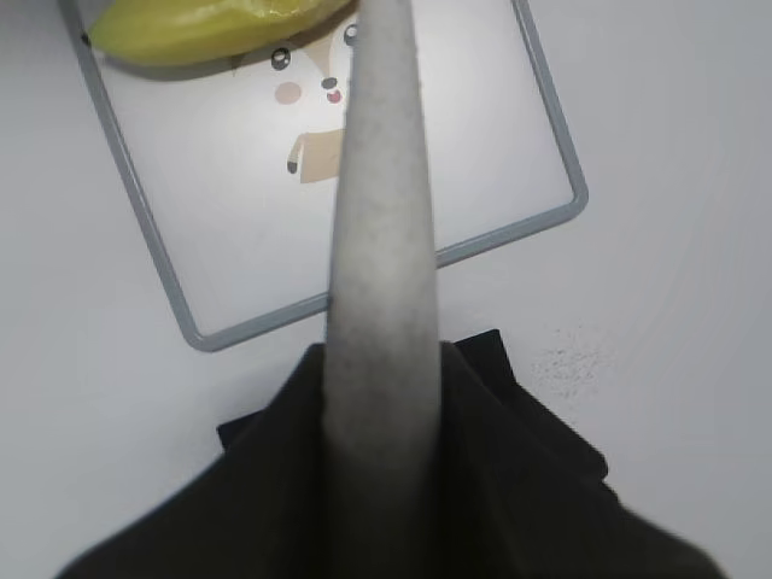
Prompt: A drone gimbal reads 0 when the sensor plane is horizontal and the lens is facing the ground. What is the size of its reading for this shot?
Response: 5°

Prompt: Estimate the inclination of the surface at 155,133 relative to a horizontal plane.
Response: 1°

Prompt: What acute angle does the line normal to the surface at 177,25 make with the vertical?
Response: 14°

